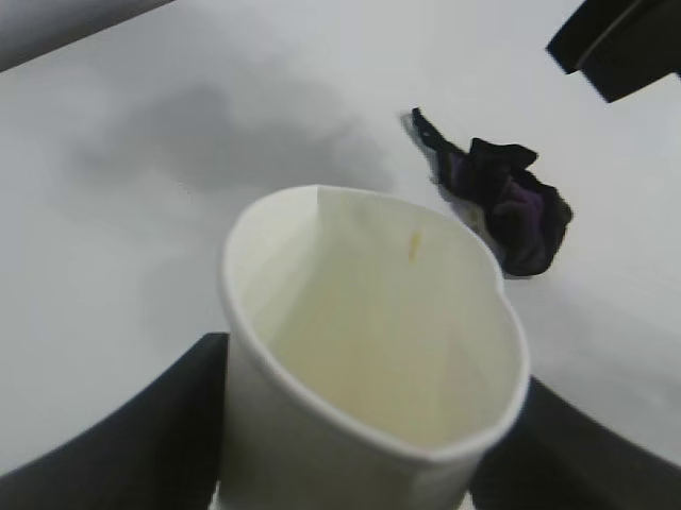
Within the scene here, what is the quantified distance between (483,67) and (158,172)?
293mm

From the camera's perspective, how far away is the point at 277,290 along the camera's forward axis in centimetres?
12.1

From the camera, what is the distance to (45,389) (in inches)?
10.06

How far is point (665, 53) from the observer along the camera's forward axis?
0.629 feet

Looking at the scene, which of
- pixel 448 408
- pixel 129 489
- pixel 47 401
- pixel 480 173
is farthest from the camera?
pixel 480 173

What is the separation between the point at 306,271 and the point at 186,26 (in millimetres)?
296

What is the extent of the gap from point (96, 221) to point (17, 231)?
0.118 feet

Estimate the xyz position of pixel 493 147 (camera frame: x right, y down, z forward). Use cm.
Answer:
(10.6, -6.6, 39.6)

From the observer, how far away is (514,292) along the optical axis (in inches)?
15.46

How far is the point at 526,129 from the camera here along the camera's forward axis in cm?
46.2

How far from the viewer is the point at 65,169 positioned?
0.977 ft

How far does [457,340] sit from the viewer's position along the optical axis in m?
0.116

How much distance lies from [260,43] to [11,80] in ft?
0.510

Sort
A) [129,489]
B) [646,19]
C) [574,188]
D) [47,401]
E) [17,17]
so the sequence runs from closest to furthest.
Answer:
[129,489]
[646,19]
[47,401]
[17,17]
[574,188]

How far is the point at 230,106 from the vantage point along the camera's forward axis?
35.5 cm

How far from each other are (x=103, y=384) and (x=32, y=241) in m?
0.081

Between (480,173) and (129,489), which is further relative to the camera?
(480,173)

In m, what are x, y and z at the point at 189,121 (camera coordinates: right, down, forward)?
(-0.097, -0.072, 0.339)

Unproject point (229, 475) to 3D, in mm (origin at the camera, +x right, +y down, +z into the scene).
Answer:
(-21, 43, 100)

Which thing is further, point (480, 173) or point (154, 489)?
point (480, 173)

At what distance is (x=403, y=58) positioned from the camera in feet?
1.427

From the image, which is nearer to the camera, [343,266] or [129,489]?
[129,489]
